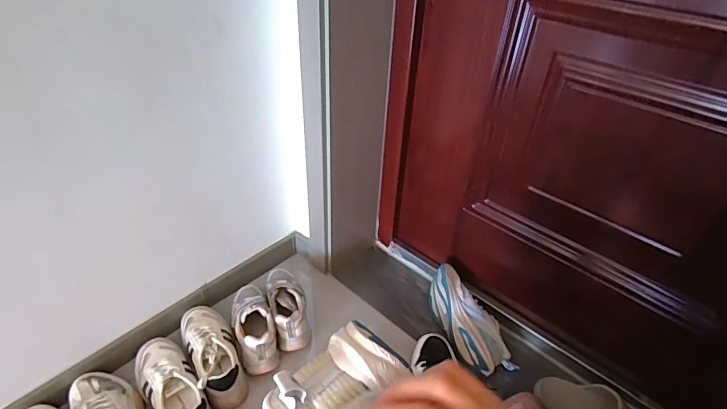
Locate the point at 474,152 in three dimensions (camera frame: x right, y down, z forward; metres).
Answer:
(0.240, -0.113, 0.899)

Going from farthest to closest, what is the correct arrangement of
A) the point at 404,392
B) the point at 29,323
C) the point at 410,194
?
the point at 410,194 > the point at 29,323 > the point at 404,392

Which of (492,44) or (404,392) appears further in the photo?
(492,44)

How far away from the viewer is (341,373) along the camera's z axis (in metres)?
0.28

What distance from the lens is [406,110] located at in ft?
3.10

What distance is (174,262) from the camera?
90.7 centimetres

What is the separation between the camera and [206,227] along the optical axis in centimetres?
92.7

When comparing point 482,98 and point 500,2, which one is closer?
point 500,2

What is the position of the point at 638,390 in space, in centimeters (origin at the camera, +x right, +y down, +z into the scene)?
(55.5, 37.5, 83.9)

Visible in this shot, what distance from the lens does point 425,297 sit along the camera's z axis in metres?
1.07

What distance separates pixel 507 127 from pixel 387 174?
1.123 feet

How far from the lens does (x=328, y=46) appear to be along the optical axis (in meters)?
0.76

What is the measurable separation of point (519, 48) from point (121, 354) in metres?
1.00

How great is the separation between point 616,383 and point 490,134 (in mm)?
573

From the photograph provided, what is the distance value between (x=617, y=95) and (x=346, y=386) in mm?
643

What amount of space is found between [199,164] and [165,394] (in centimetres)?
44.0

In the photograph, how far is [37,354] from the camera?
77.9 centimetres

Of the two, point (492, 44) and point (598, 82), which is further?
point (492, 44)

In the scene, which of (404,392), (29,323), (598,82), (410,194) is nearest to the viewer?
(404,392)

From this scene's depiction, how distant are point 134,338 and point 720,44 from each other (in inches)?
45.57

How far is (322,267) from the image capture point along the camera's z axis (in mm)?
1097

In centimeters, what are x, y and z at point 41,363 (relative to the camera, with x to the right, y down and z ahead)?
(-60.8, 30.1, 78.6)

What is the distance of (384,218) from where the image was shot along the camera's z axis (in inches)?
45.33
